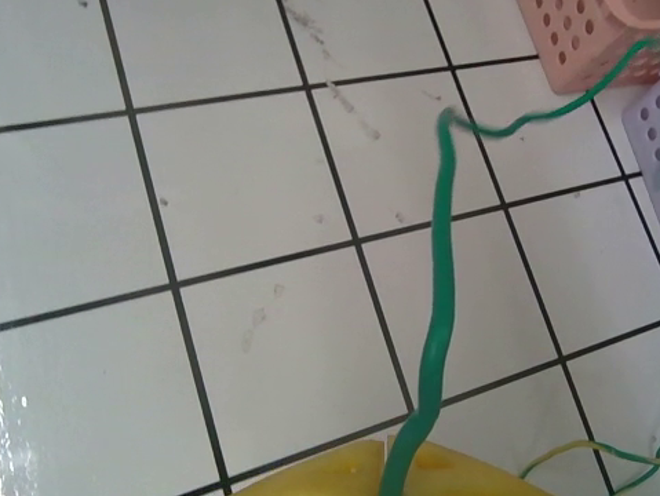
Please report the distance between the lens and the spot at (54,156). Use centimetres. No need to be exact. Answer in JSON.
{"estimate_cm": 29}
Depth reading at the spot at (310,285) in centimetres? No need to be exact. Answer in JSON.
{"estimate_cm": 30}
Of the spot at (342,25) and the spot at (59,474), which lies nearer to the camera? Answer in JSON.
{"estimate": "spot at (59,474)"}
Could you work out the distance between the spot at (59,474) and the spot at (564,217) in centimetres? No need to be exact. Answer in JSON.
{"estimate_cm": 31}
